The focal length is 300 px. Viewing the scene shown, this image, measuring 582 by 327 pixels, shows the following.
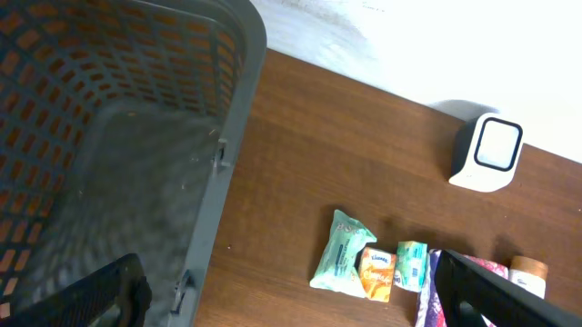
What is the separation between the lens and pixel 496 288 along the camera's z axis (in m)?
0.069

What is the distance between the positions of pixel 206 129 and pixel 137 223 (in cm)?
18.2

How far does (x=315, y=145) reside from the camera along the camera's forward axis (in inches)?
21.52

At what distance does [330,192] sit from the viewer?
0.526 m

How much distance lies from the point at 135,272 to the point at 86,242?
0.430m

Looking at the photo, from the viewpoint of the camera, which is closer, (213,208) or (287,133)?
(213,208)

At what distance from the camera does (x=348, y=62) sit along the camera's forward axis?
1.835 feet

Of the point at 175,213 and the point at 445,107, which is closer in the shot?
the point at 175,213

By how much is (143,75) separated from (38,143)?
15.4 centimetres

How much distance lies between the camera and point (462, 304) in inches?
3.24

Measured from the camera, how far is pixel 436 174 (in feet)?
1.831

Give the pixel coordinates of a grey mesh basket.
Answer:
[109,136]

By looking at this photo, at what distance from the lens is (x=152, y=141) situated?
0.480 metres

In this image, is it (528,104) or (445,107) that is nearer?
(528,104)

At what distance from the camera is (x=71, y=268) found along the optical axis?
418 mm

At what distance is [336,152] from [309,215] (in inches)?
5.07

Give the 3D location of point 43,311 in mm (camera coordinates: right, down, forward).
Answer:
(-52, 31, 61)

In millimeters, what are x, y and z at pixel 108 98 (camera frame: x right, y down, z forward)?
(-291, -105, 465)
